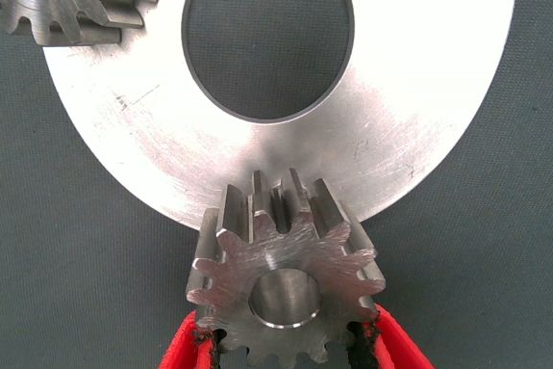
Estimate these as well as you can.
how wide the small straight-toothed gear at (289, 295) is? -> Roughly 37 millimetres.
